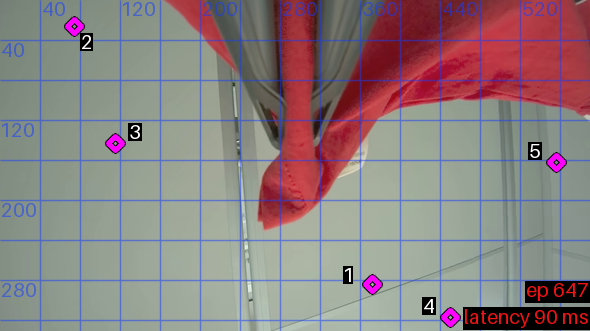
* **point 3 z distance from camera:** 51.8 cm
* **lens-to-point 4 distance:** 79.1 cm
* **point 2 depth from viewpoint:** 50.0 cm
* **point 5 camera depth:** 81.5 cm
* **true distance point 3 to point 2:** 24.1 cm
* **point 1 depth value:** 69.6 cm
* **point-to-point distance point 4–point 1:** 33.5 cm
